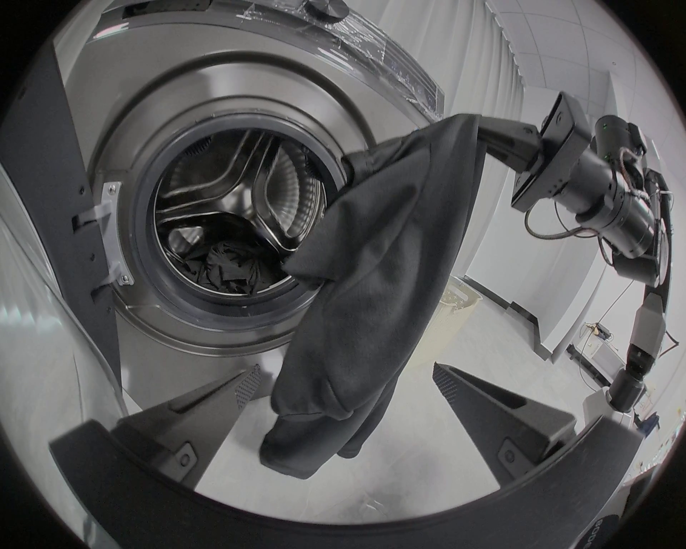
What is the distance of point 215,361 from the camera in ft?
0.967

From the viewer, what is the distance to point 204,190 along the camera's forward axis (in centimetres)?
38.0

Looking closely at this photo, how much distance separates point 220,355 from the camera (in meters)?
0.293

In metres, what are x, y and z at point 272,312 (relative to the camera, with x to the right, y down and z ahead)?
(-0.129, 0.073, 0.326)

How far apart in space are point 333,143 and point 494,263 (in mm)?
2508

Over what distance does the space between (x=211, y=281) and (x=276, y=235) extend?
0.262m

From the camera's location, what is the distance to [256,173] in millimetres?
427

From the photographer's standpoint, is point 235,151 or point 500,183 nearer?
point 235,151

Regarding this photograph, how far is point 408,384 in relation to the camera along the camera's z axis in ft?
2.076

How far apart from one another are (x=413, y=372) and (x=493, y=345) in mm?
851

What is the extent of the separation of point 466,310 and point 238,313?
79.0 cm

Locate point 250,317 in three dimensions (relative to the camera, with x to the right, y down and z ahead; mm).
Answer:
(-165, 78, 305)

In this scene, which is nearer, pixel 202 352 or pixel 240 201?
pixel 202 352

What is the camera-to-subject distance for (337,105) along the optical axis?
0.199m

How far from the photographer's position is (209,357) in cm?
28.3

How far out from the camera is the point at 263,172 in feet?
1.443

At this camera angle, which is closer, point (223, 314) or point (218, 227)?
point (223, 314)
